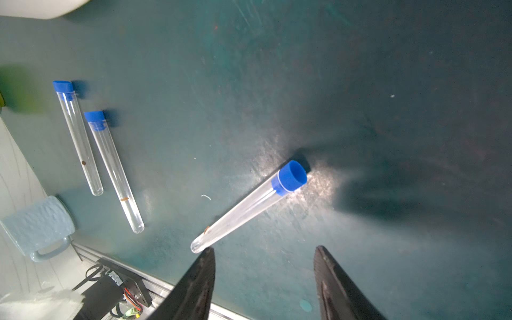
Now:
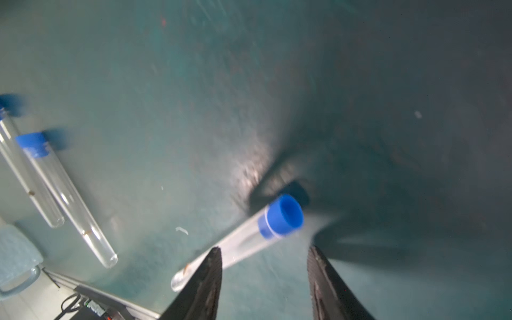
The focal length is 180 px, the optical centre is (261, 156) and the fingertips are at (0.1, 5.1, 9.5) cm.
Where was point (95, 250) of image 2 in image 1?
[128, 216]
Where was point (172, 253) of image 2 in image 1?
[194, 219]
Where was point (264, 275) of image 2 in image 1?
[271, 237]
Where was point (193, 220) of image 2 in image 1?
[216, 187]
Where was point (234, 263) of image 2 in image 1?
[246, 225]
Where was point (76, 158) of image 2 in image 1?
[126, 133]
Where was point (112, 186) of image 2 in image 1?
[152, 158]
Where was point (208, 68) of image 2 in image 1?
[244, 62]
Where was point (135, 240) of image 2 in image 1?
[162, 209]
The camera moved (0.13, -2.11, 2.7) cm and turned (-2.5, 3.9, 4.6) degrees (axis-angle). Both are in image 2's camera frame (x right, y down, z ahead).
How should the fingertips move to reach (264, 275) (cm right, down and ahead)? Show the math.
In image 1: (271, 237)
Lens distortion: small
With the camera's turn undone = (271, 237) rotated by (2.5, -3.9, -4.6) degrees = (265, 227)
Parallax in y = 227 - 275 = -48 px
Pixels from centre = 227 - 156 = 71 px
Depth = (focal length * move down - pixels from centre * move ahead) / parallax = (180 * (-2.11) - 71 * 2.7) / (-48) = (-379.8 - 191.7) / (-48) = -571.5 / (-48) = 11.9 cm
Right of the camera ≈ 0.2 cm
Down from the camera ≈ 7.4 cm
From the fingertips = (right, down, depth) - fingertips = (0.2, 7.4, 11.9) - (0.1, 5.1, 9.5) = (0.1, 2.3, 2.4) cm
Is that point where the fingertips would close? no
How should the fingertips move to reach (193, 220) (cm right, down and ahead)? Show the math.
In image 1: (216, 187)
Lens distortion: small
With the camera's turn undone = (216, 187) rotated by (2.5, -3.9, -4.6) degrees = (205, 184)
Parallax in y = 184 - 220 = -36 px
Pixels from centre = 184 - 156 = 28 px
Depth = (focal length * move down - pixels from centre * move ahead) / parallax = (180 * (-2.11) - 28 * 2.7) / (-36) = (-379.8 - 75.6) / (-36) = -455.4 / (-36) = 12.6 cm
Right of the camera ≈ -4.8 cm
Down from the camera ≈ 4.3 cm
From the fingertips = (right, down, depth) - fingertips = (-4.8, 4.3, 12.6) - (0.1, 5.1, 9.5) = (-4.9, -0.8, 3.1) cm
Is that point where the fingertips would close? no
